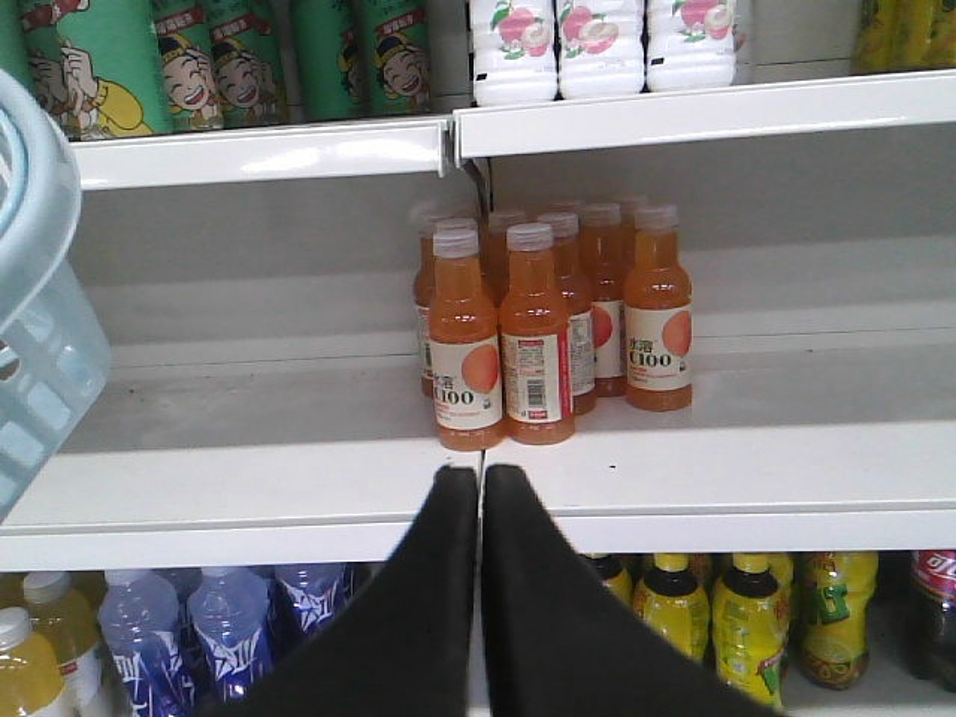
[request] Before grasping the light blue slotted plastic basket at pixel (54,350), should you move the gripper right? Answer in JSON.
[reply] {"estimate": false}
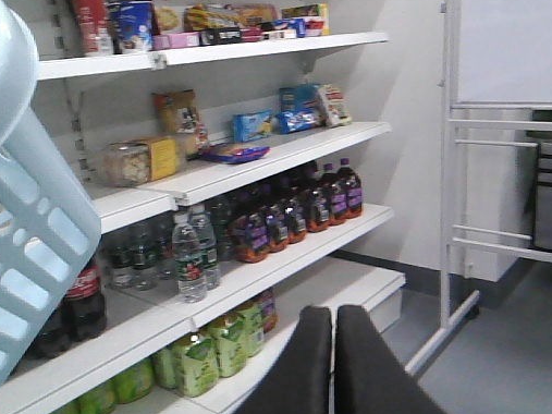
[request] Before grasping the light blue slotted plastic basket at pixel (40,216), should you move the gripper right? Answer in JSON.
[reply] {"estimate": false}
